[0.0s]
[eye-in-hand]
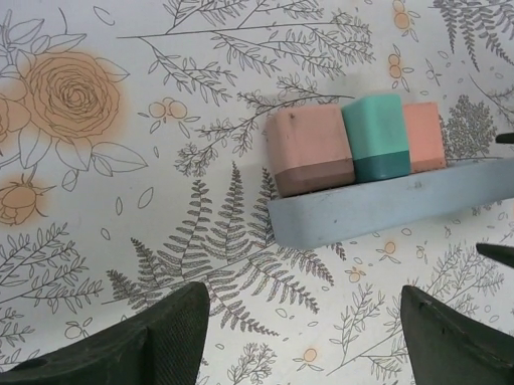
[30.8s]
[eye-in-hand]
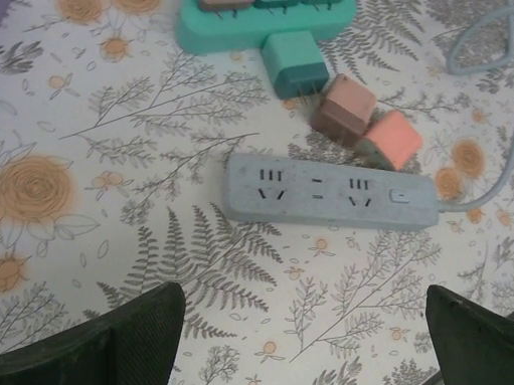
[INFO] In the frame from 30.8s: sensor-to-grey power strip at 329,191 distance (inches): 12
